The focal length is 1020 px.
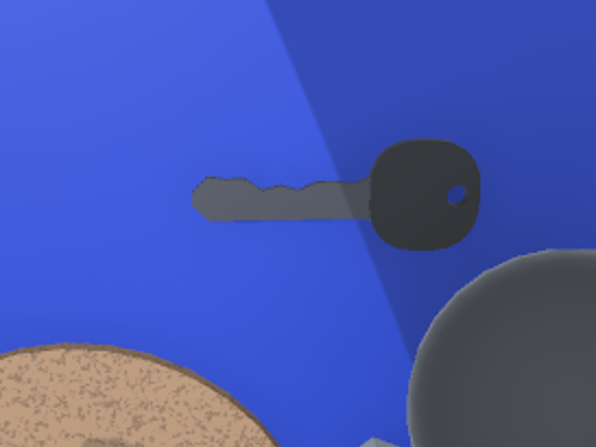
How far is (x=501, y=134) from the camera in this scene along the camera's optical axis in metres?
0.199

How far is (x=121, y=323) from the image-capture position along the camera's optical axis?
0.664ft

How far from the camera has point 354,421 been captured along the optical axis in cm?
21.0

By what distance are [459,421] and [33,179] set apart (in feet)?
0.303

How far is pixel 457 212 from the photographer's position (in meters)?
0.198

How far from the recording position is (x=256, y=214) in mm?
197

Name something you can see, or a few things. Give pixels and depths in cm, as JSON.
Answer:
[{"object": "key", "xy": [380, 197], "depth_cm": 19.7}, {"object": "ball", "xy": [570, 402], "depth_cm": 15.4}]

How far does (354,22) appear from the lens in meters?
0.193

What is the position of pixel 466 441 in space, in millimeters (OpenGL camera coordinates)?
(27, -35, -162)

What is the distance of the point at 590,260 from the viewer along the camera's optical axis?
0.171 meters

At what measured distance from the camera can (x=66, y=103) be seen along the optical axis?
0.632 ft

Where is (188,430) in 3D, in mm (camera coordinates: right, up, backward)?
(-22, -42, -204)
